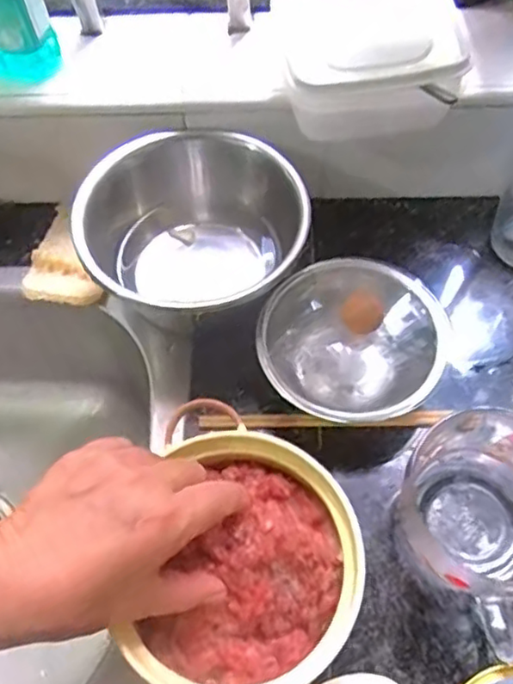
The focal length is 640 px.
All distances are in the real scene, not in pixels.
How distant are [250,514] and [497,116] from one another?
14.69 inches

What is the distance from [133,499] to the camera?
1.028 feet

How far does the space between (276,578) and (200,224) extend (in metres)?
0.302

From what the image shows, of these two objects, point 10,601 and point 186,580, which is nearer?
point 10,601

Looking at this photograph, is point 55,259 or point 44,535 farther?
point 55,259

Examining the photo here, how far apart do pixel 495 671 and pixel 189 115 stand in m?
0.445

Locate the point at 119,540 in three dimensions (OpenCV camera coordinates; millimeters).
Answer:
(-65, 95, 306)

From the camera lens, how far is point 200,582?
0.357m

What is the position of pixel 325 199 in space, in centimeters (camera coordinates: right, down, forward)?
(6.5, -13.3, 59.5)

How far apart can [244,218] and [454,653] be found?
0.363m

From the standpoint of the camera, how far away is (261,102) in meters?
0.515

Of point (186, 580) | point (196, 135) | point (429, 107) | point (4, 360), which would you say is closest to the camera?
point (186, 580)

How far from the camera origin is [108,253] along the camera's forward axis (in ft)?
1.875

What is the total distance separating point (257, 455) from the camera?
400mm

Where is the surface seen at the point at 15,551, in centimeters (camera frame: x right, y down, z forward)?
(-11.3, 9.8, 30.2)

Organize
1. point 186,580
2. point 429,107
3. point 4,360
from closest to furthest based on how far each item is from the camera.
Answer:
1. point 186,580
2. point 429,107
3. point 4,360

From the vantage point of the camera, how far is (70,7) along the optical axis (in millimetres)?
580

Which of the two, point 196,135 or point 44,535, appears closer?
point 44,535

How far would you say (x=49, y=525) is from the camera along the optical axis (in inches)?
12.24

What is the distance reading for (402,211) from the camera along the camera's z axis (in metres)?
0.593

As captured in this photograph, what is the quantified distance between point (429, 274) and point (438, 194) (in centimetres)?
8.6

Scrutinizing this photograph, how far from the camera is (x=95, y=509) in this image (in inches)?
12.26

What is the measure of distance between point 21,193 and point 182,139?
6.73 inches
